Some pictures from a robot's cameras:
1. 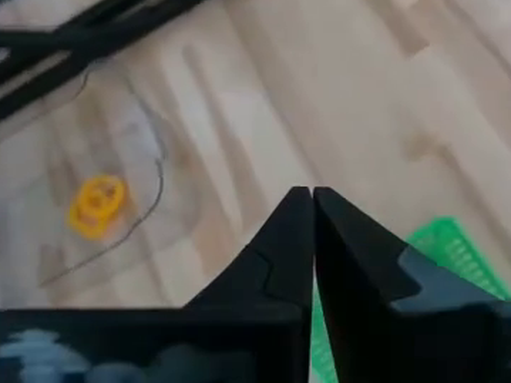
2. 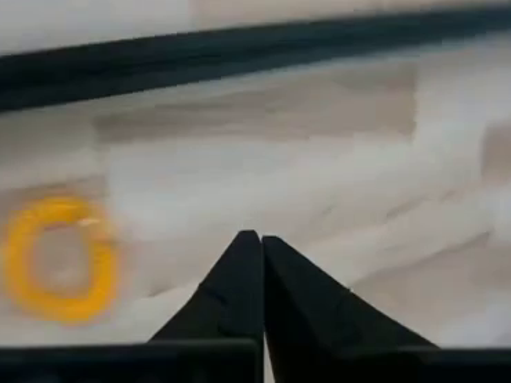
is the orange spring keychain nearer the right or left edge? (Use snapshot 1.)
left
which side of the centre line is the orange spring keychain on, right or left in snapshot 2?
left
